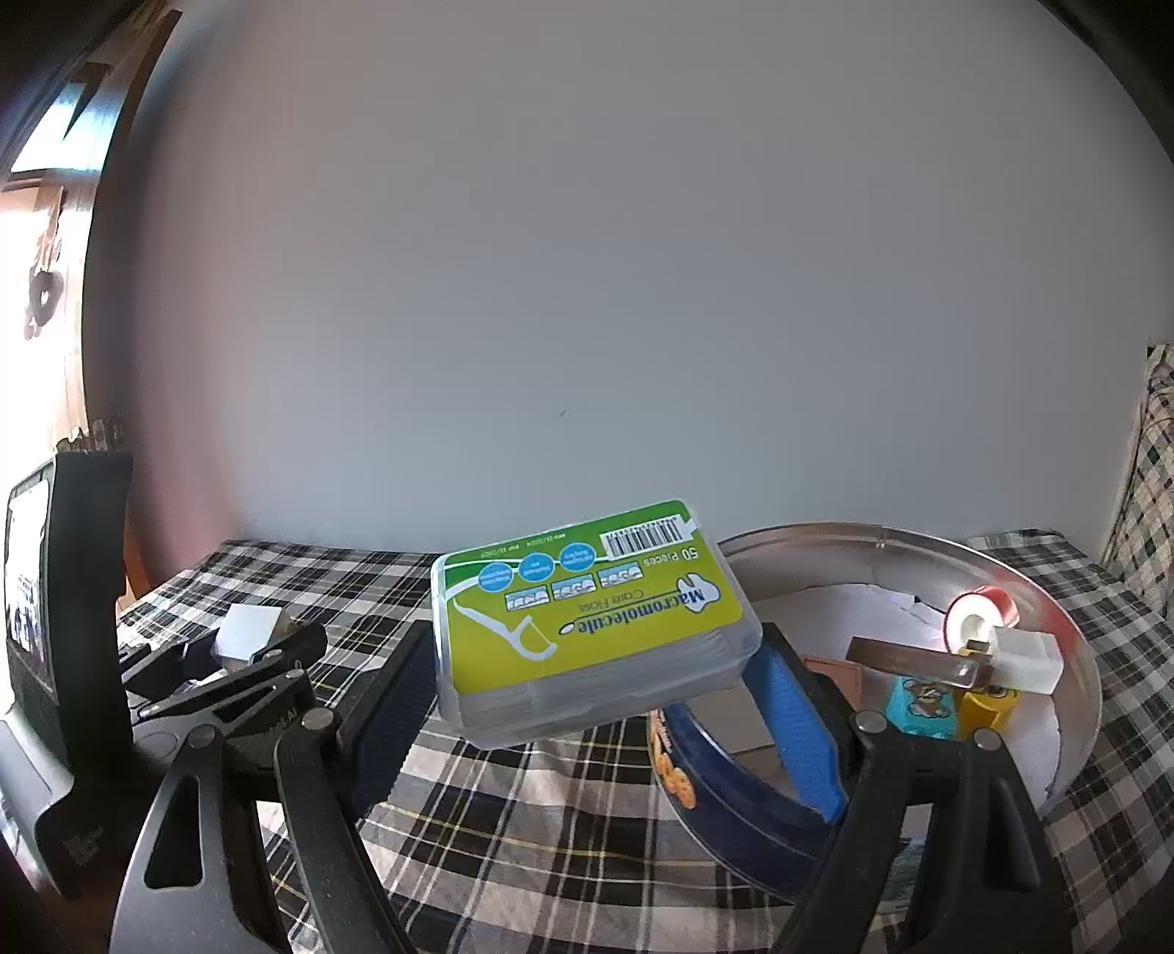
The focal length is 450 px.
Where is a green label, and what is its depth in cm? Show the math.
Pixel: (588, 617)
Endpoints: (447, 628), (717, 562)
Apparent size = sqrt((717 - 447)^2 + (628 - 562)^2) = 278 px
True size ≈ 6.9 cm
Distance from the camera = focal length * true size / apparent size = 450 * 6.9 / 278 = 11.2 cm
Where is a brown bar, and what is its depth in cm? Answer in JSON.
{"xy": [910, 661], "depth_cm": 18.6}
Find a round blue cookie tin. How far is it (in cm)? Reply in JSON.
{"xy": [734, 800], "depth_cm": 12.7}
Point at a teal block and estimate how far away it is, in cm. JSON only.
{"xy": [921, 709], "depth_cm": 15.9}
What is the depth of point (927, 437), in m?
0.35
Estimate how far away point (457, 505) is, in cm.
44.7
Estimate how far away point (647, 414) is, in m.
0.39
